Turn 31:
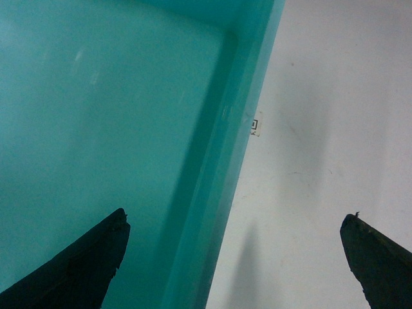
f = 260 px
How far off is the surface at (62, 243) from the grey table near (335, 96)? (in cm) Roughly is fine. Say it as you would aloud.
twenty-one centimetres

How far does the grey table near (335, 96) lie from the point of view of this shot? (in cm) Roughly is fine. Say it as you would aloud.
nineteen centimetres

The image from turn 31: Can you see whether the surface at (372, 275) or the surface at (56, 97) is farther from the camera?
the surface at (56, 97)

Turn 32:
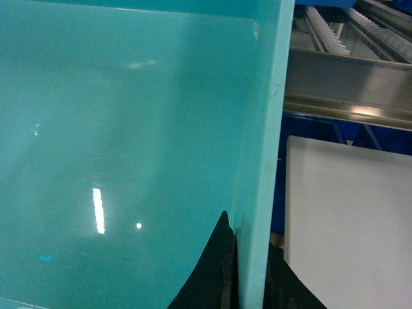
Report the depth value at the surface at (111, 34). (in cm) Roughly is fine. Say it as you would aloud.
nineteen centimetres

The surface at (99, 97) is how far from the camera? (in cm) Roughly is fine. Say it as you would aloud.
nineteen centimetres

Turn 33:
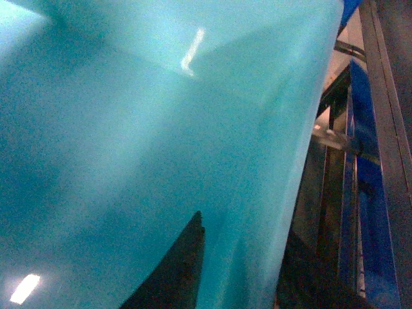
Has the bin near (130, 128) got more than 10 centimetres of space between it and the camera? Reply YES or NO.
YES

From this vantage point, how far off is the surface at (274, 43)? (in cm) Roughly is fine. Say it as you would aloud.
fifteen centimetres

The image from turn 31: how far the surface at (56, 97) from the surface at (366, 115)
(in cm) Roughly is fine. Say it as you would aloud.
twenty-two centimetres

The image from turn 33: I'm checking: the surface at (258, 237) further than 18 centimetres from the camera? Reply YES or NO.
NO

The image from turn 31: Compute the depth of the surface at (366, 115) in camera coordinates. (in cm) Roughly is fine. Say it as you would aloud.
nineteen centimetres

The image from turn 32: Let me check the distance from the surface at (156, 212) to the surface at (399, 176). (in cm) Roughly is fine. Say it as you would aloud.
fifty centimetres

